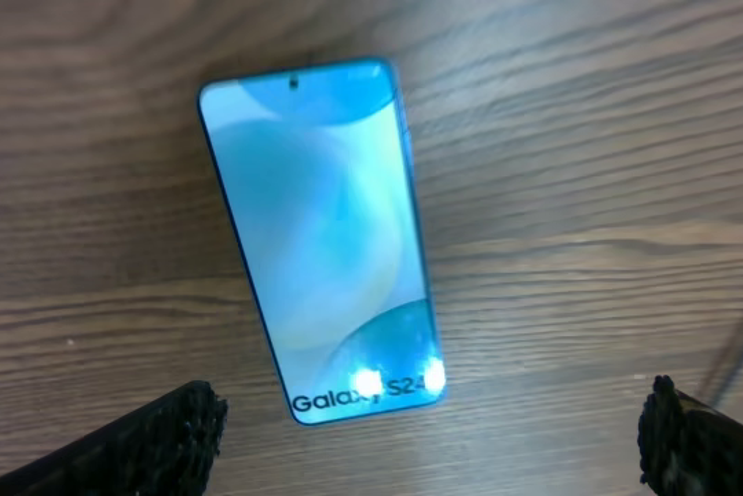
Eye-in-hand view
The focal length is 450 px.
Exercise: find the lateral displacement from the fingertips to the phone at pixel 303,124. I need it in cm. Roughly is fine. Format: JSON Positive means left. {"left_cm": 5}
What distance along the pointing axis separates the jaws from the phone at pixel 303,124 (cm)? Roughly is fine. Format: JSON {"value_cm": 10}
